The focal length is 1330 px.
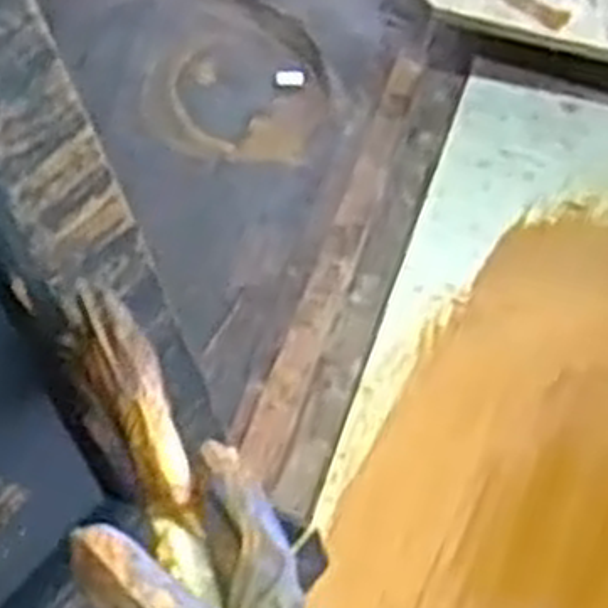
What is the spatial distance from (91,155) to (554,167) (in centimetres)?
36.3

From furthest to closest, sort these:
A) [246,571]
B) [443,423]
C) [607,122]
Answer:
[607,122]
[443,423]
[246,571]

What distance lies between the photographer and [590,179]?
0.639 m

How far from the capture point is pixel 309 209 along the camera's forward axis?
24.33 inches

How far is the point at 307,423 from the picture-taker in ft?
1.851

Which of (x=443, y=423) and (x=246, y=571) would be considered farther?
(x=443, y=423)

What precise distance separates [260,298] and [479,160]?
0.129m

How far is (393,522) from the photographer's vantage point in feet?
1.790

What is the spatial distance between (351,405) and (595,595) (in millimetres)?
123

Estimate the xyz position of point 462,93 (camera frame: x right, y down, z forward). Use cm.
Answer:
(7.7, -10.3, 66.3)

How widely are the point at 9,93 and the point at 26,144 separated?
0.013 meters

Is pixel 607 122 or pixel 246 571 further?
pixel 607 122

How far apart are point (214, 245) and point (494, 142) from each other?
14.7cm

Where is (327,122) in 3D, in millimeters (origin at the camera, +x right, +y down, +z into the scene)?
(11, -87, 642)

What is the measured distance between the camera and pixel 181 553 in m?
0.258

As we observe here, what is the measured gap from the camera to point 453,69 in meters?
0.671

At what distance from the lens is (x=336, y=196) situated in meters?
0.625

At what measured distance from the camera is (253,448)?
555 mm

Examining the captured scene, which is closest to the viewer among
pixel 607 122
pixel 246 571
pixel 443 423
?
pixel 246 571

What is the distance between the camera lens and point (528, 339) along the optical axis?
1.932 feet

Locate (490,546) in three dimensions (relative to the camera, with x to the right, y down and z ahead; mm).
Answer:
(75, 98, 544)

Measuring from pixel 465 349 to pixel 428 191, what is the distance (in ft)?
0.278
